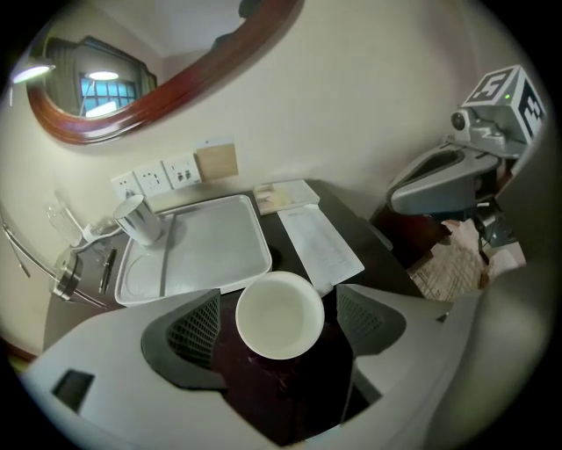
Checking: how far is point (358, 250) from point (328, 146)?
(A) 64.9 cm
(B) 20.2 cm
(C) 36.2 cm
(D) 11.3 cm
C

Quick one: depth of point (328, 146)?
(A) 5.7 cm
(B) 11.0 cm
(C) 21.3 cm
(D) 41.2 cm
D

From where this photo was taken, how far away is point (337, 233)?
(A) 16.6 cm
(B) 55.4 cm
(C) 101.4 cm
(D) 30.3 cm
D

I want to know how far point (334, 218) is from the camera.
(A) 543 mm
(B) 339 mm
B

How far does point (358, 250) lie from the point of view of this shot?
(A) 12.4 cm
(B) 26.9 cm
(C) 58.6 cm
B

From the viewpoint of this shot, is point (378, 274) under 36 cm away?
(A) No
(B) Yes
B

